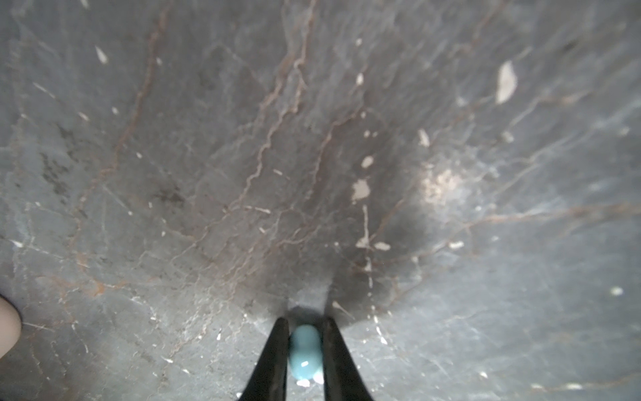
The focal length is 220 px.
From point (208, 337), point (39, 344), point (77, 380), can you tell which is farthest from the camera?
point (77, 380)

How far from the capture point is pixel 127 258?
97 mm

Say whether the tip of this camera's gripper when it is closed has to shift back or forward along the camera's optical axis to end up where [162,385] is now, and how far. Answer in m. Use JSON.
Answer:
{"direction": "forward", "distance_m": 0.064}

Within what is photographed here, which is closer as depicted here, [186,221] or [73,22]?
[73,22]

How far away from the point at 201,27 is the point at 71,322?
17.8 cm

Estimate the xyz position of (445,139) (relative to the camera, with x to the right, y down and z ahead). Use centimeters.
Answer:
(3.4, -1.4, 5.4)

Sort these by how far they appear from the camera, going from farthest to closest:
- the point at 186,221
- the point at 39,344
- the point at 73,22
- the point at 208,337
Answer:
the point at 39,344, the point at 208,337, the point at 186,221, the point at 73,22

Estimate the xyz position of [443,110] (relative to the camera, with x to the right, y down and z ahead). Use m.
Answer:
(0.031, -0.020, 0.051)

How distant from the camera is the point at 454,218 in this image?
0.208 feet

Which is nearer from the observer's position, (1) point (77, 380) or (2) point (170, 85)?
(2) point (170, 85)

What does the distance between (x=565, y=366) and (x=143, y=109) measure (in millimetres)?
165

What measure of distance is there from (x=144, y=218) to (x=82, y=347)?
140 millimetres

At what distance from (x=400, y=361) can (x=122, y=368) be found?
18.4 centimetres

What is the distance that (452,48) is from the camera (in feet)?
0.151

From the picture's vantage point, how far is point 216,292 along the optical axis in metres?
0.097

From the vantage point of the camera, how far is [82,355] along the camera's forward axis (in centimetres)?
15.6

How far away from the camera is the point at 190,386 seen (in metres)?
0.150

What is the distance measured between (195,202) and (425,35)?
0.248 feet

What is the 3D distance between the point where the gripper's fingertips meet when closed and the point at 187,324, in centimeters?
6.3

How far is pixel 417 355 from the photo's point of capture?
0.095 meters

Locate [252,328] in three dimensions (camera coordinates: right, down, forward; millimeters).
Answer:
(-25, 56, 106)

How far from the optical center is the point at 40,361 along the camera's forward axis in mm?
179

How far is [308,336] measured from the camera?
0.092 m

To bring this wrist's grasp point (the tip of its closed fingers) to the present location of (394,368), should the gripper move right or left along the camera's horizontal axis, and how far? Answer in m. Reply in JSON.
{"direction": "right", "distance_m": 0.041}

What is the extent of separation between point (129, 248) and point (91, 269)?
3.1cm

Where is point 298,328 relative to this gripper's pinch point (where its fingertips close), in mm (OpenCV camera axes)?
(-2, 0, 1)
